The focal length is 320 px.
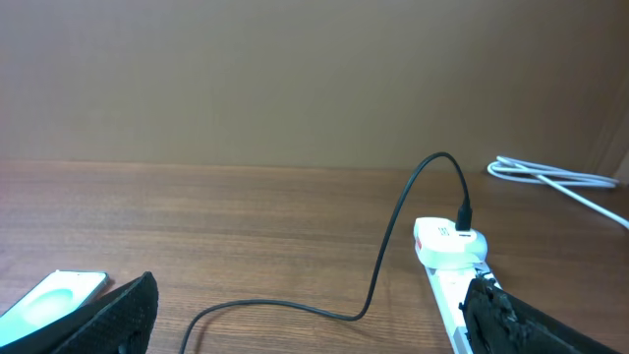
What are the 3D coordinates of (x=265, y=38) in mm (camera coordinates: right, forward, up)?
(-78, 546, 236)

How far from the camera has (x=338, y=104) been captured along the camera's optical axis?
590 millimetres

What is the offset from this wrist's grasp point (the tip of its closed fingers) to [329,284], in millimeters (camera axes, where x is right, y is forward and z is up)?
(20, 258, -85)

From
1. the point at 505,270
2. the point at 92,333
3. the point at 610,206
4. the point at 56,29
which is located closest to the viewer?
the point at 92,333

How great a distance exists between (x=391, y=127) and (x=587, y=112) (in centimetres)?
34.8

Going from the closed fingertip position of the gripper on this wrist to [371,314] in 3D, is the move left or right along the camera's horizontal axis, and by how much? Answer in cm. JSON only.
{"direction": "right", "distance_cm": 6.0}

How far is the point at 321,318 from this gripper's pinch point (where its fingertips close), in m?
0.242

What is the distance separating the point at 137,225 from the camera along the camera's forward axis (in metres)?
0.454

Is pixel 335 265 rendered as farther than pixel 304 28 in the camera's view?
No

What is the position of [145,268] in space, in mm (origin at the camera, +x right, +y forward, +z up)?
(-195, 374, -109)

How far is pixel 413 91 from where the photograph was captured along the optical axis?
0.573m

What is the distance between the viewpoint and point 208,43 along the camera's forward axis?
1.820 ft

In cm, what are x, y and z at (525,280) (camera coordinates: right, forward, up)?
(24.4, 36.1, -11.9)

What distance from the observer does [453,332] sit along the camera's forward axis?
0.285 meters

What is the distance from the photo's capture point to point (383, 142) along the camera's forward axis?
617 millimetres

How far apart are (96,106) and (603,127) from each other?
3.138ft

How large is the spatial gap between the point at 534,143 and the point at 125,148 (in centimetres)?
80.8

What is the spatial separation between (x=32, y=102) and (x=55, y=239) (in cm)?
36.5

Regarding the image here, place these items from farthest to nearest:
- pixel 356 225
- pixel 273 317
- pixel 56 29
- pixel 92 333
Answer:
pixel 56 29, pixel 356 225, pixel 273 317, pixel 92 333

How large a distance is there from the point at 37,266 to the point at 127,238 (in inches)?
3.76

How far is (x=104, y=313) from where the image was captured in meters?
0.071

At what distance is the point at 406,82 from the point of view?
0.565 metres

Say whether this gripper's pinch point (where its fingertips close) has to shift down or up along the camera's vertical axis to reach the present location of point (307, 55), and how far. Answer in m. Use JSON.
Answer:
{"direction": "up", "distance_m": 0.245}

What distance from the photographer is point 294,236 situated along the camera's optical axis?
43.5cm

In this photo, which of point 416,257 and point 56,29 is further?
point 56,29

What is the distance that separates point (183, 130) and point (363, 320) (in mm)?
496
